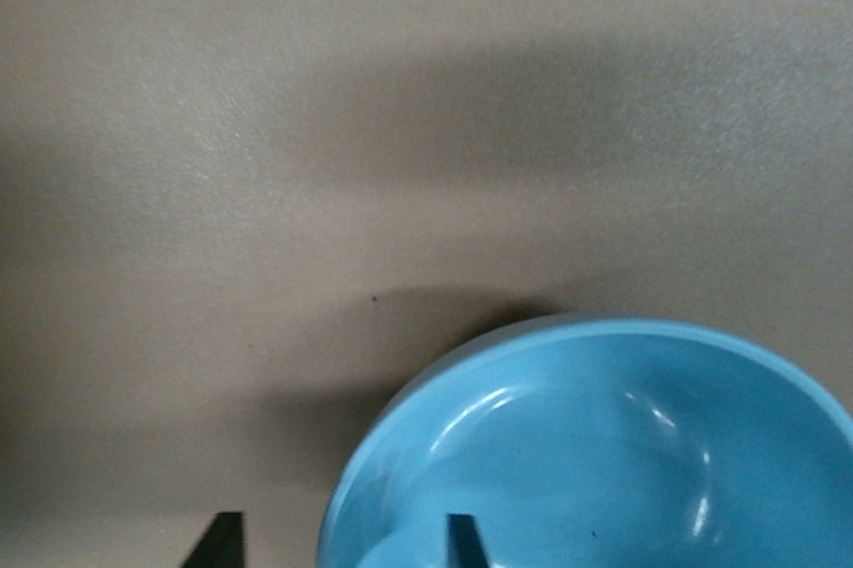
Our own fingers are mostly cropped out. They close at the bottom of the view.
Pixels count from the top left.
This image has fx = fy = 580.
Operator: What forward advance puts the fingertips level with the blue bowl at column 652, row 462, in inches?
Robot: 0.6 inches
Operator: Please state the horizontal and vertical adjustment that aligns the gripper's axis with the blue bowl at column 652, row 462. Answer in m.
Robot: right 0.094 metres, up 0.025 metres
